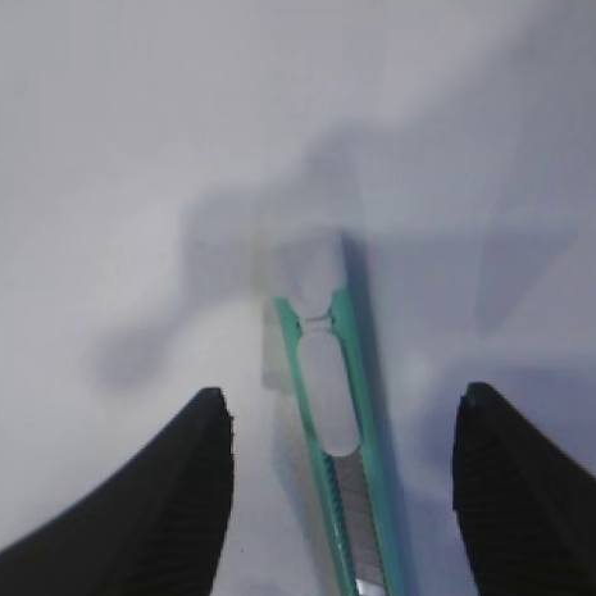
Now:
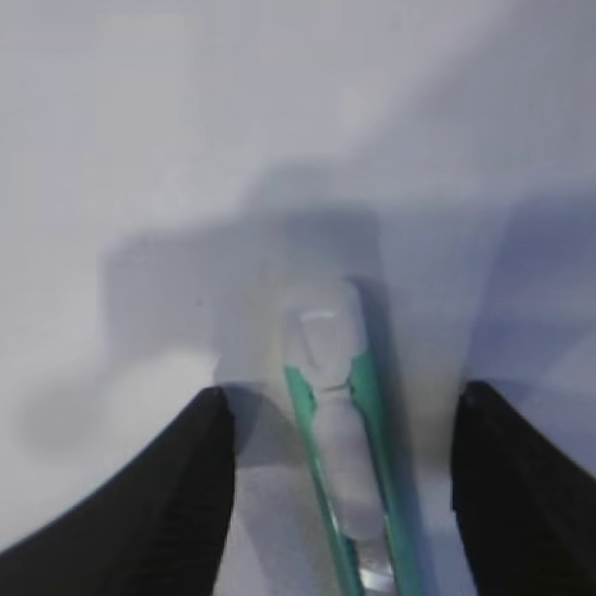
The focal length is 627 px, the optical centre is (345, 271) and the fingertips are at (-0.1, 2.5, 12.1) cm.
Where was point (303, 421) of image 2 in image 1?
[290, 348]
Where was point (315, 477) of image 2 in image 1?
[301, 402]
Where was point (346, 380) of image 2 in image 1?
[328, 311]
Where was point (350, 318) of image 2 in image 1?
[331, 254]
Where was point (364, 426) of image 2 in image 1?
[342, 352]
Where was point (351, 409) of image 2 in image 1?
[331, 337]
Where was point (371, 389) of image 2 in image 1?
[349, 321]
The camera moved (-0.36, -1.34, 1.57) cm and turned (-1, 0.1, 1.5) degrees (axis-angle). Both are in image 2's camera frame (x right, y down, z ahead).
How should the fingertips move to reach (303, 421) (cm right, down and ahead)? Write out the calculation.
In image 1: (290, 348)
Lens distortion: small
With the camera's turn undone = (290, 348) rotated by (1, -0.1, -1.5) degrees = (291, 338)
Shift in y = 338 - 421 = -83 px
Pixels from centre = 338 - 271 = 67 px
Depth = (focal length * move down - pixels from centre * move ahead) / shift = (627 * (-1.34) - 67 * 1.57) / (-83) = (-840.18 - 105.19) / (-83) = -945.37 / (-83) = 11.4 cm
Right of the camera = (x - centre x) * depth / focal length = (303 - 345) * 11.4 / 627 = -0.8 cm
Down from the camera = (y - centre y) * depth / focal length = (421 - 271) * 11.4 / 627 = 2.7 cm
From the fingertips = (right, down, depth) - fingertips = (-0.8, 2.7, 11.4) - (-0.1, 2.5, 12.1) = (-0.7, 0.2, -0.7) cm
Between the fingers? yes
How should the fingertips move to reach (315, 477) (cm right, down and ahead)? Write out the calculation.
In image 1: (301, 402)
Lens distortion: small
With the camera's turn undone = (301, 402) rotated by (1, -0.1, -1.5) degrees = (303, 392)
Shift in y = 392 - 477 = -85 px
Pixels from centre = 392 - 271 = 121 px
Depth = (focal length * move down - pixels from centre * move ahead) / shift = (627 * (-1.34) - 121 * 1.57) / (-85) = (-840.18 - 189.97) / (-85) = -1030.15 / (-85) = 12.1 cm
Right of the camera = (x - centre x) * depth / focal length = (315 - 345) * 12.1 / 627 = -0.6 cm
Down from the camera = (y - centre y) * depth / focal length = (477 - 271) * 12.1 / 627 = 4.0 cm
From the fingertips = (right, down, depth) - fingertips = (-0.6, 4.0, 12.1) - (-0.1, 2.5, 12.1) = (-0.5, 1.5, 0.0) cm
Between the fingers? maybe
